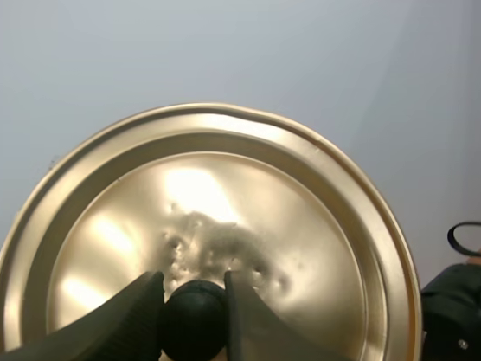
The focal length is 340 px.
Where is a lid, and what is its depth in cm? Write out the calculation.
Pixel: (188, 191)
Edge pixels: (17, 217), (413, 270)
Span in the image = √((413 - 17)² + (270 - 217)²) = 400 px
True span ≈ 16.1 cm
Depth = focal length · true span / span in the image = 340 · 16.1 / 400 = 13.7 cm
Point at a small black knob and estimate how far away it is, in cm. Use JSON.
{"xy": [192, 325], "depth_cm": 11.1}
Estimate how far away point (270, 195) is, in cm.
14.6
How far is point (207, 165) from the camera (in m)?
0.148
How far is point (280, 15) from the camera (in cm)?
45.5
